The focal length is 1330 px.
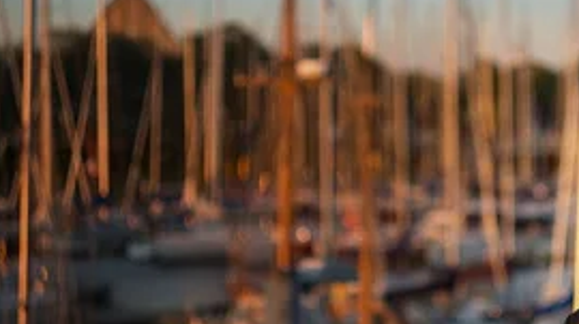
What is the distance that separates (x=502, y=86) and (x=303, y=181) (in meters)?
5.09

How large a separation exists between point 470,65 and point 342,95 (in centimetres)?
433

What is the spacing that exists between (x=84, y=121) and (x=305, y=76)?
3193mm

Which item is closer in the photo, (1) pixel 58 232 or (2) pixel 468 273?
(1) pixel 58 232

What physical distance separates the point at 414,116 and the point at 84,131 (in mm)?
15135

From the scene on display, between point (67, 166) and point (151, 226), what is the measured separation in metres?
9.22

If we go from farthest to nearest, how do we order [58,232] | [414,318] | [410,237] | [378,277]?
[410,237] → [378,277] → [414,318] → [58,232]

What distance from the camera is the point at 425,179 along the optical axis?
25.2m

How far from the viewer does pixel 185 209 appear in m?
20.3

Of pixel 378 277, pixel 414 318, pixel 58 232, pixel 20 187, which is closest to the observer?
pixel 20 187

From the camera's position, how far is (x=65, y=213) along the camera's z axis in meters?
9.27

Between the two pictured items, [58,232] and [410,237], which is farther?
[410,237]

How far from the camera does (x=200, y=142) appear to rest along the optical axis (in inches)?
847

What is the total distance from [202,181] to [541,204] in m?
9.13

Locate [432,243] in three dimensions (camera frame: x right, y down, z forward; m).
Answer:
(2.24, 1.28, 20.73)

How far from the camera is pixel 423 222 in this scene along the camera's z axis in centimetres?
2340

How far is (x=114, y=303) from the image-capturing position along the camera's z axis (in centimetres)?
1481

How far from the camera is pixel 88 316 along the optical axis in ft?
39.8

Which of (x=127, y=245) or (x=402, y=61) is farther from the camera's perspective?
(x=402, y=61)

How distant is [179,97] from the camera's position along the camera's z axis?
1651 cm

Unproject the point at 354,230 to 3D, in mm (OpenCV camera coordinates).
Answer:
(1056, 1109, 21410)

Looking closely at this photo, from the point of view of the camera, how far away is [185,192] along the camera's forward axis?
67.6 ft

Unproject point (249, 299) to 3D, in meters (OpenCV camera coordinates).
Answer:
(-0.42, 1.47, 14.25)
